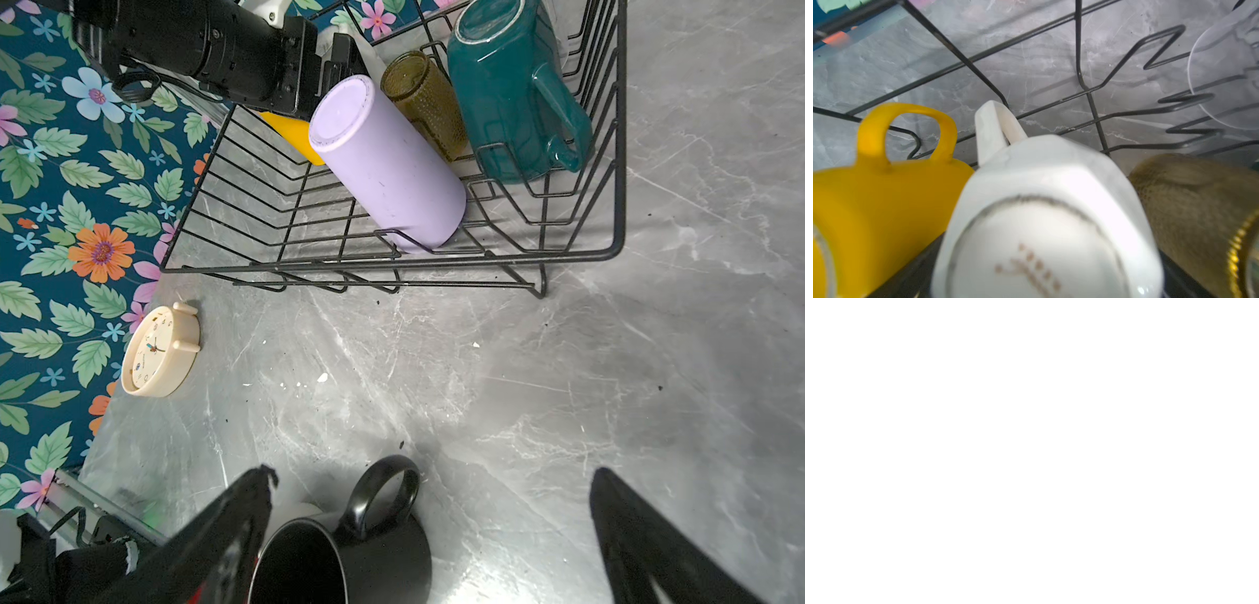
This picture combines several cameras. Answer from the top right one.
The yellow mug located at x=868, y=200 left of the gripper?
yes

